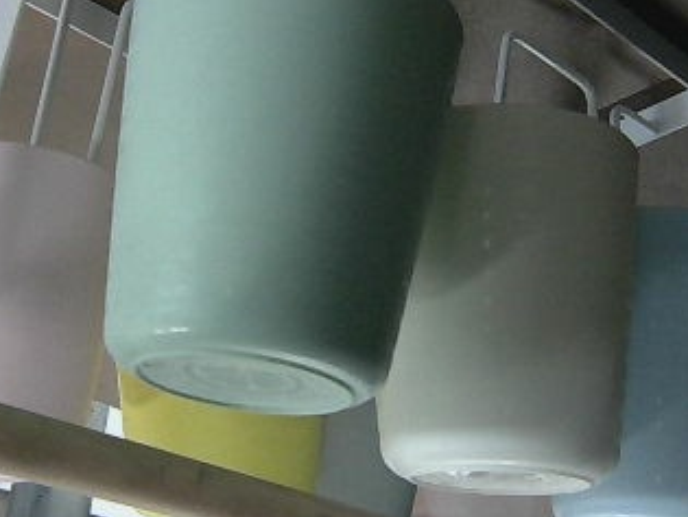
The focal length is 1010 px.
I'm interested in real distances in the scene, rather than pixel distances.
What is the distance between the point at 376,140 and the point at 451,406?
70 mm

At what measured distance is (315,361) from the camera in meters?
0.185

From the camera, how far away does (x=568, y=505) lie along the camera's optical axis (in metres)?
0.282

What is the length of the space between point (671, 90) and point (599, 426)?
0.178m

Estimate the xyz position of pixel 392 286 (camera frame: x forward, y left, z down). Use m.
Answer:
(0.196, -0.009, 0.005)

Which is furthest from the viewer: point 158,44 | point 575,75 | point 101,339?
point 575,75

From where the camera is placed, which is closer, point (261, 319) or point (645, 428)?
point (261, 319)

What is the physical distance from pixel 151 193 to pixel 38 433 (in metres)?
0.061

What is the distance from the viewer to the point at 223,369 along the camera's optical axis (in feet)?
0.630

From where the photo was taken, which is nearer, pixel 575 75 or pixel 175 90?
pixel 175 90

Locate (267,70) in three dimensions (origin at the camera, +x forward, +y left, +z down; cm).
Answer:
(18.9, 1.4, -3.5)

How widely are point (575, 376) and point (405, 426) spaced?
0.041 meters

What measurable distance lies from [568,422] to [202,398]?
0.082 m

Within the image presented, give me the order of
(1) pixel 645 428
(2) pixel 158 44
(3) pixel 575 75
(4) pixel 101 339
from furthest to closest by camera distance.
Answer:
(3) pixel 575 75 → (4) pixel 101 339 → (1) pixel 645 428 → (2) pixel 158 44

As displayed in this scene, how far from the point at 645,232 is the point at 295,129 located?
0.136m

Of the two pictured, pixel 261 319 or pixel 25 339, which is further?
pixel 25 339

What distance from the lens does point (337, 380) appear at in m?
0.192

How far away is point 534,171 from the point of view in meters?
0.241

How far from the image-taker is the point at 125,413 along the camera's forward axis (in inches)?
12.37

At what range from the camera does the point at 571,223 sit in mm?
240

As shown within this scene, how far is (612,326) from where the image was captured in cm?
24.2

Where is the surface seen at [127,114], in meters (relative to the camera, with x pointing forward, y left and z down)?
(0.206, 0.044, -0.030)

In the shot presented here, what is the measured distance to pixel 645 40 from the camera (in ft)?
1.094
